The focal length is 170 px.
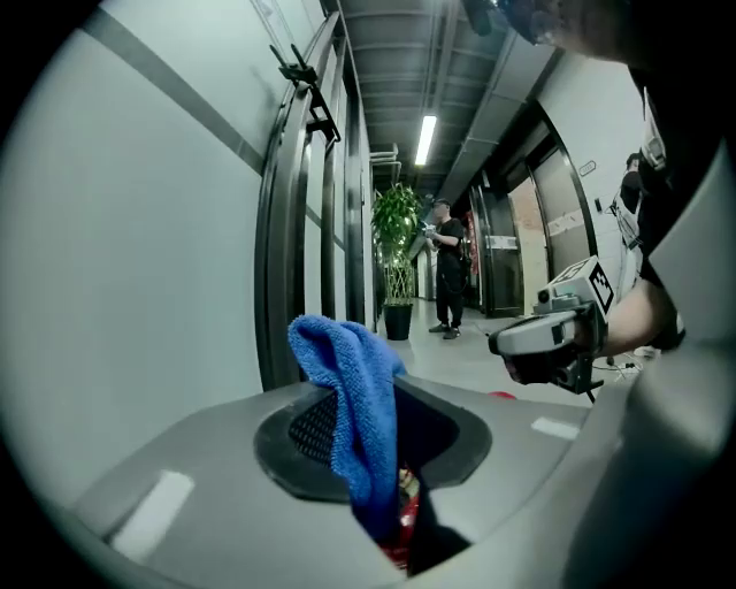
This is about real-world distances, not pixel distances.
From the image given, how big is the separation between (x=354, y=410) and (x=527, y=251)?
3.92 m

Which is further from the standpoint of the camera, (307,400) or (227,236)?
(227,236)

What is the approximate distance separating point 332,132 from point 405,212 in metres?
1.35

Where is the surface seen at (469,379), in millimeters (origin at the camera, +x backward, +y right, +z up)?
(-981, 677, -571)

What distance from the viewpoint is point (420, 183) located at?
375.2 centimetres

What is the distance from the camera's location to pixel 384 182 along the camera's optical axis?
3480mm

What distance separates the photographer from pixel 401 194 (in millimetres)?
1710

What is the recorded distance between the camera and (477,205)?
9.738ft

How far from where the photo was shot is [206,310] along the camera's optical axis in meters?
0.20

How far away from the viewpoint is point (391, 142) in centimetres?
257.3

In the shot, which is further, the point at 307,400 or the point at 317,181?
the point at 317,181

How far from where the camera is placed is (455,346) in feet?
5.19

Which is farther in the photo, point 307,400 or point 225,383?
point 225,383

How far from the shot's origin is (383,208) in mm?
1773

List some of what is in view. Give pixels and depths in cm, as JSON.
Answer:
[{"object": "green potted plant", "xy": [396, 249], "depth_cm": 192.4}]

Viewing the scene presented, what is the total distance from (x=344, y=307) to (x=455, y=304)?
1444 mm

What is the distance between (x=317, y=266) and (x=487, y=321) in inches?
116.71

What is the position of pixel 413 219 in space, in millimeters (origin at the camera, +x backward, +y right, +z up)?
(-1713, 486, 777)
